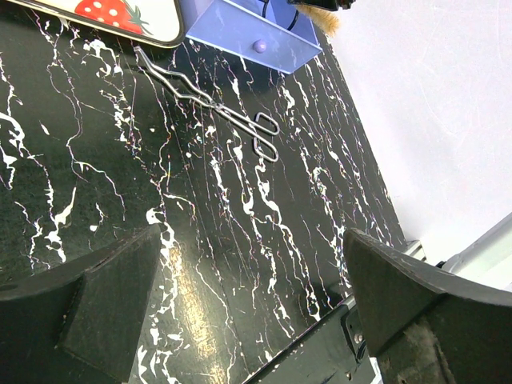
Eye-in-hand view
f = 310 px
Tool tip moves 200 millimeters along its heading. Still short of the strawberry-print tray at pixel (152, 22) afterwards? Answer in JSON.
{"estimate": true}
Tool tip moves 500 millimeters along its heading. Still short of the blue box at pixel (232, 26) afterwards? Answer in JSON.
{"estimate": false}
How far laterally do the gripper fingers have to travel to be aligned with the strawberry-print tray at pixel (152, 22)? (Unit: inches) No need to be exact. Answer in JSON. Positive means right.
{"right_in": -5}
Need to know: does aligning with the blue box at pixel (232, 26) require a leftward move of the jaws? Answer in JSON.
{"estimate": true}
